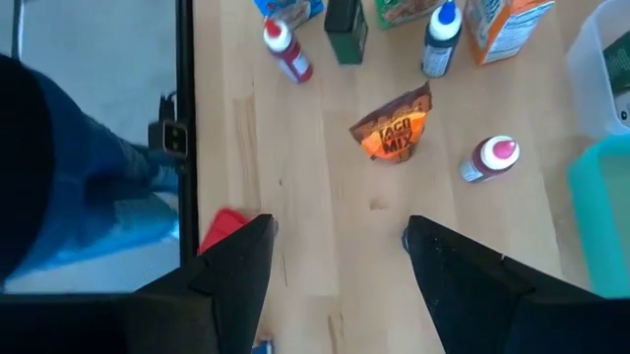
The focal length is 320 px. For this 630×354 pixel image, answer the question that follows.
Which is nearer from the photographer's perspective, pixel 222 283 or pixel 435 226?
pixel 222 283

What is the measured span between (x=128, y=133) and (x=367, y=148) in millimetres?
1552

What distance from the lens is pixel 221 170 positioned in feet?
1.453

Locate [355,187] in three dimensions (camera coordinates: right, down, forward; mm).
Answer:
(52, 16, 392)

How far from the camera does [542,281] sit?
0.205 feet

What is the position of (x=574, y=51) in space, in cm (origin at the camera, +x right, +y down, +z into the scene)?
(27.3, -12.9, 33.1)

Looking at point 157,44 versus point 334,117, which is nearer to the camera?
point 334,117

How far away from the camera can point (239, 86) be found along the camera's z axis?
0.455 meters

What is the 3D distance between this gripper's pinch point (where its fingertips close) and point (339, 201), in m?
0.287

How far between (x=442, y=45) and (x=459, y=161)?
0.427 ft

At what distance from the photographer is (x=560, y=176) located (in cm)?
33.8

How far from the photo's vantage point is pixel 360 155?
0.396 metres

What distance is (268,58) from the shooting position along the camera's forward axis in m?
0.448

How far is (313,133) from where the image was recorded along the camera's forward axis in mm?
416

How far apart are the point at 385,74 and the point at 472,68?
0.102 m

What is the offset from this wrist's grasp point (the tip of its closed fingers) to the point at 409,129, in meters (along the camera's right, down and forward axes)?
(0.085, -0.064, 0.211)

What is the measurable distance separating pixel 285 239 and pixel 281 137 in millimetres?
134

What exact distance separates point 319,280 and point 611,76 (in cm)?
37.2

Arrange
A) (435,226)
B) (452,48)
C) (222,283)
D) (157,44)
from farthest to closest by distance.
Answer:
(157,44) → (452,48) → (435,226) → (222,283)

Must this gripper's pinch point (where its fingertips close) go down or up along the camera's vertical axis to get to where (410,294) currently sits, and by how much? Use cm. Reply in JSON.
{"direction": "down", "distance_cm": 11.7}

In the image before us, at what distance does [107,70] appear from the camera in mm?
1637

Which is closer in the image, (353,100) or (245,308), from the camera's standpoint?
(245,308)

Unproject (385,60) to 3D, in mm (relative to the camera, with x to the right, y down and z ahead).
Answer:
(91, -145, 404)

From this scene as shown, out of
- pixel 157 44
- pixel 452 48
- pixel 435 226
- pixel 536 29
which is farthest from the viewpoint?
pixel 157 44

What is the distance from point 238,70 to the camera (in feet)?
1.505

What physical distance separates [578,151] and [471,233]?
14.1 cm

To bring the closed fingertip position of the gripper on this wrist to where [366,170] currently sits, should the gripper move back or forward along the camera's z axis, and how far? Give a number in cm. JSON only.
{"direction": "forward", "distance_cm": 28.3}
